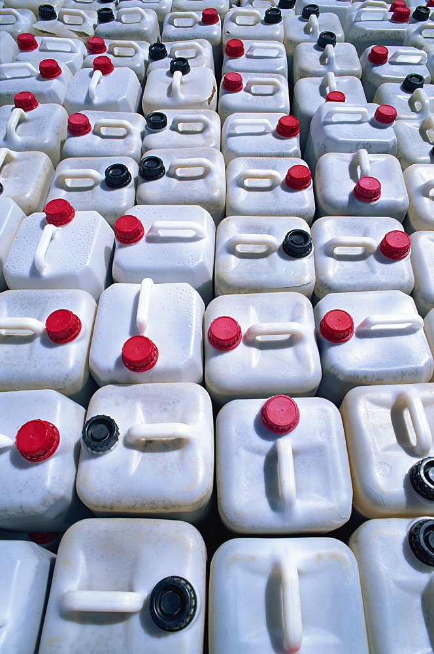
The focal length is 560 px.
**What's the minimum gripper opening that fits around the red screw cap near (37, 440)?**
0.072 metres

**How wide is the black screw cap near (172, 603) from the gripper's point of view?**
0.069 metres

**depth of the black screw cap near (172, 603)**
0.799 metres

**Give the depth of the white plastic jerrycan near (148, 451) relative to the camera.**
0.918 metres

**From the camera, how far is the red screw cap near (37, 440)?**
0.894 metres

